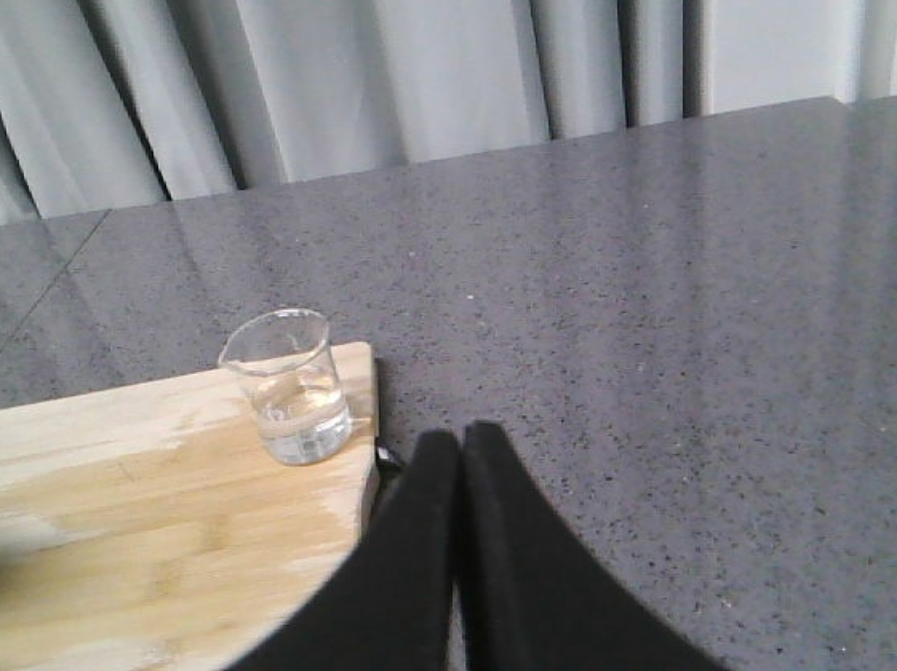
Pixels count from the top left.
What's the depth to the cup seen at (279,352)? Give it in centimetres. 37 centimeters.
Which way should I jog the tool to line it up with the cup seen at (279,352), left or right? Left.
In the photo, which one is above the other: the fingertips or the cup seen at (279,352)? The cup seen at (279,352).
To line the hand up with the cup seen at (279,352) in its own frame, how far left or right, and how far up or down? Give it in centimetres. Left 9 centimeters, then down 10 centimeters.
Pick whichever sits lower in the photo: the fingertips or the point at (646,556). The point at (646,556).
